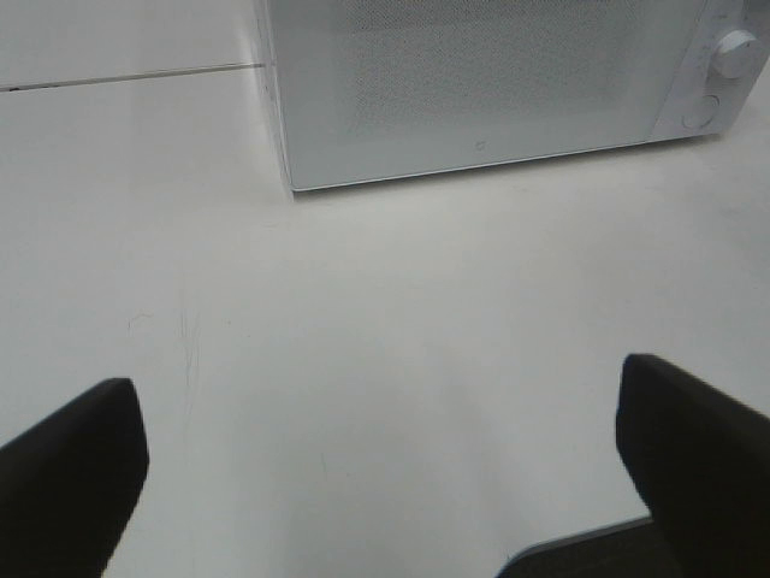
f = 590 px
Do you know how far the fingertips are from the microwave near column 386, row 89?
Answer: About 39.1 cm.
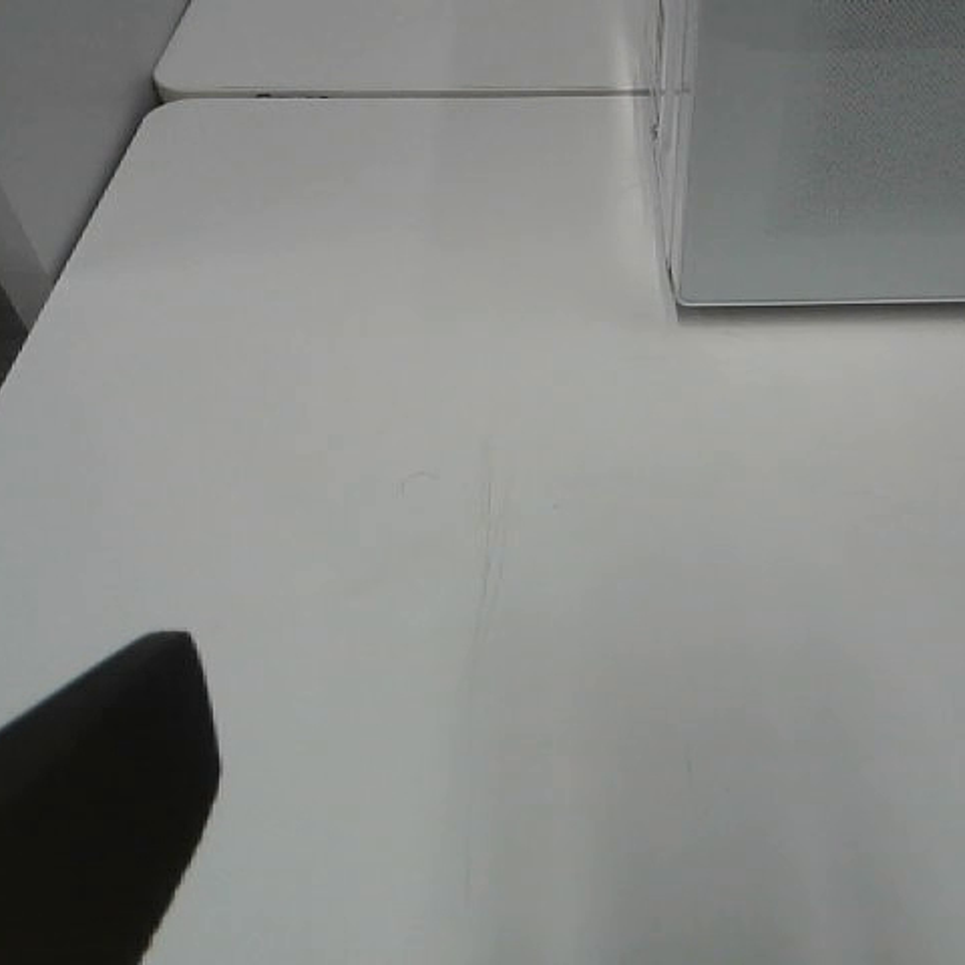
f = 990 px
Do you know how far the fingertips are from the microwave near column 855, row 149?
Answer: About 39.1 cm.
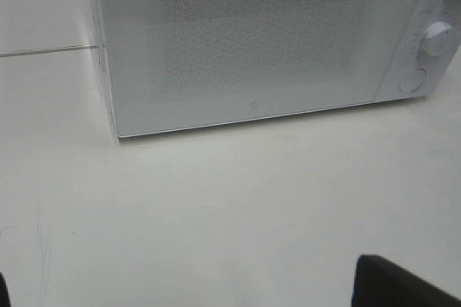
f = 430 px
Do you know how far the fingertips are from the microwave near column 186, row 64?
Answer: About 39.2 cm.
